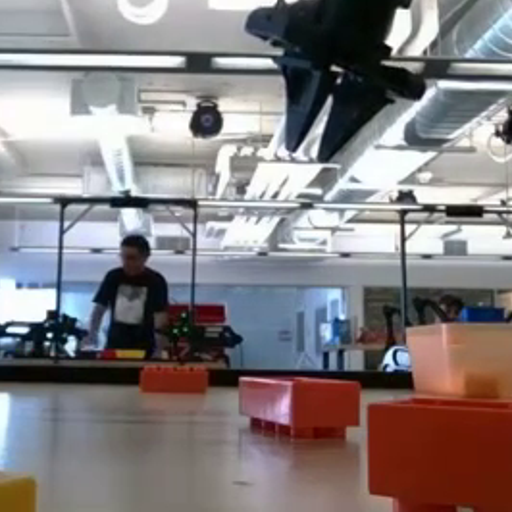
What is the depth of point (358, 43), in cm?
50.0
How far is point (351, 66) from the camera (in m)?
0.540
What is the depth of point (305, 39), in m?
0.466
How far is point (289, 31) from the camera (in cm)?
46.1
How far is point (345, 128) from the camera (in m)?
0.554
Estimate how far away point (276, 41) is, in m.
0.469
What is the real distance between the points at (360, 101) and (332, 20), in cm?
7.4
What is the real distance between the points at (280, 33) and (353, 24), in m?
0.078
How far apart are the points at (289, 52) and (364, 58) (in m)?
0.077
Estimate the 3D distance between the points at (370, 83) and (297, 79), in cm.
7.0
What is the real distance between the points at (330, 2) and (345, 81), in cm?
7.5
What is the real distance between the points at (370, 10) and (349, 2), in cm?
1.8
